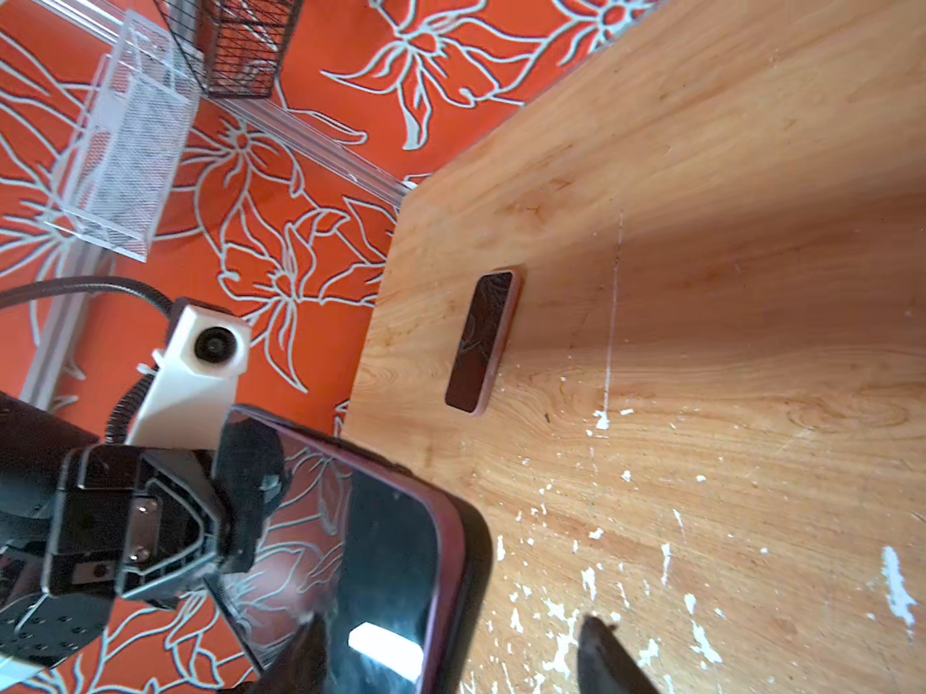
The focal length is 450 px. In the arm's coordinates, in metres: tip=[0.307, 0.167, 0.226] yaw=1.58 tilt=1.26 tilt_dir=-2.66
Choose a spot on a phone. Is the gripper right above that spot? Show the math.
Phone: at (494, 300)
Spot straight below the gripper: (446, 641)
Error right in the picture ≈ -0.185 m (measured parallel to the ground, though from here the point appears right of the landing spot)
Error up in the picture ≈ 0.319 m
Picture right, in the arm's axes = (cos(yaw), sin(yaw)) = (cos(1.58), sin(1.58)) = (-0.009, 1.000)
Picture up, in the arm's axes = (-sin(yaw), cos(yaw)) = (-1.000, -0.009)
Move = error right × picture right + error up × picture up = -0.185 × (-0.009, 1.000) + 0.319 × (-1.000, -0.009) = (-0.317, -0.188) m
Goal = tip + move = (0.307, 0.167) + (-0.317, -0.188) = (-0.010, -0.021) m
Distance to move = √((-0.317)² + (-0.188)²) = 0.369 m
Lined up (within 0.02 m)? 0.369 ≥ 0.02, so no
